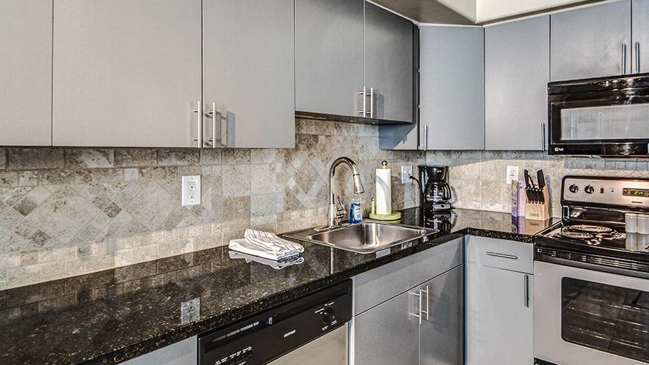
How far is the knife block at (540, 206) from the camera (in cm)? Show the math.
Endpoints: (546, 184), (546, 220)
Real size ≈ 22.9 cm
Size in the image = 220 - 184 = 36 px
Focal length ≈ 410 px
Distance from the camera = focal length * real size / size in the image = 410 * 22.9 / 36 = 260.8 cm
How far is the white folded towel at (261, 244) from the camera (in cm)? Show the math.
Endpoints: (234, 239), (303, 253)
Real size ≈ 28.6 cm
Size in the image = sqrt((303 - 234)^2 + (253 - 239)^2) = 70 px
Distance from the camera = focal length * real size / size in the image = 410 * 28.6 / 70 = 167.5 cm
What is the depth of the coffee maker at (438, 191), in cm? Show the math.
Endpoints: (435, 165), (435, 212)
Real size ≈ 33.4 cm
Size in the image = 212 - 165 = 47 px
Distance from the camera = focal length * real size / size in the image = 410 * 33.4 / 47 = 291.4 cm
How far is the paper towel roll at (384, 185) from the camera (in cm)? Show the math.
Endpoints: (383, 160), (383, 216)
Real size ≈ 34.8 cm
Size in the image = 216 - 160 = 56 px
Distance from the camera = focal length * real size / size in the image = 410 * 34.8 / 56 = 254.8 cm
